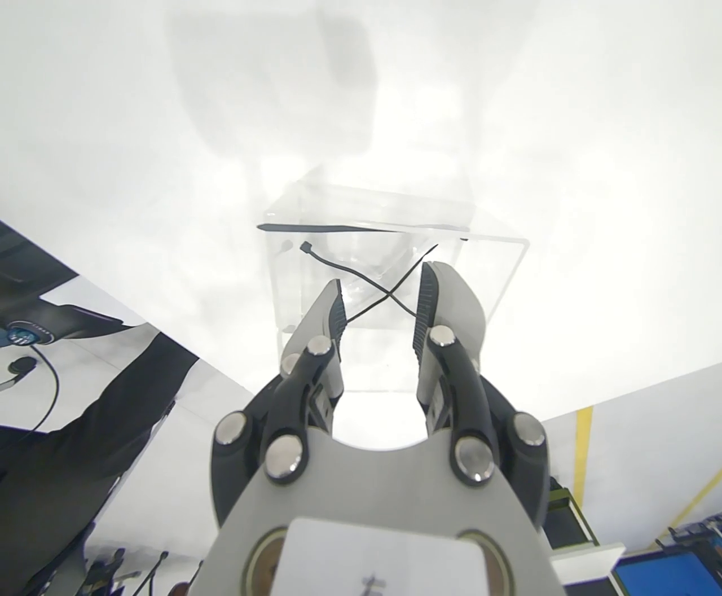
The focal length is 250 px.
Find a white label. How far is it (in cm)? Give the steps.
Pixel: (324, 557)
Edges: (281, 557), (483, 557)
Size in pixels = 483 - 281 = 202 px
Physical size ≈ 3.6 cm
Distance from the camera = focal length · physical size / size in pixels = 250 · 3.6 / 202 = 4.5 cm
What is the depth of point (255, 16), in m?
0.08
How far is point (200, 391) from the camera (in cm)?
115.1
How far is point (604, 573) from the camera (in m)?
1.33
